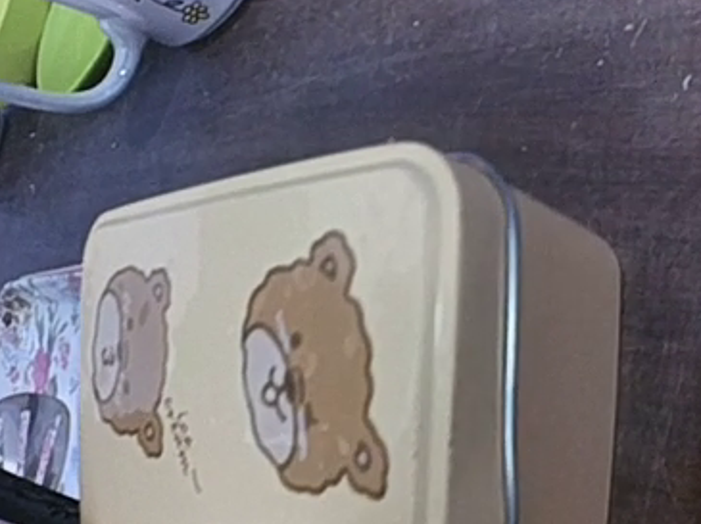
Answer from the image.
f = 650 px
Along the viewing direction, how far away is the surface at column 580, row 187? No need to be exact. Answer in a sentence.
The camera is separated from the surface at column 580, row 187 by 14 cm.
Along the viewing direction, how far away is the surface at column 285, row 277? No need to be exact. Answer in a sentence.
The camera is separated from the surface at column 285, row 277 by 11 cm.
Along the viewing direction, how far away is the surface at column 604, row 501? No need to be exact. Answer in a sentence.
The camera is separated from the surface at column 604, row 501 by 11 cm.
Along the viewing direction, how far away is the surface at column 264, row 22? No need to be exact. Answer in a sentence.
The camera is separated from the surface at column 264, row 22 by 24 cm.
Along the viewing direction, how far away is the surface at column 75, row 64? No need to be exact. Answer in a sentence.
The camera is separated from the surface at column 75, row 64 by 35 cm.
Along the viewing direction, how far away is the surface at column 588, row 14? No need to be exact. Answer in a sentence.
The camera is separated from the surface at column 588, row 14 by 14 cm.
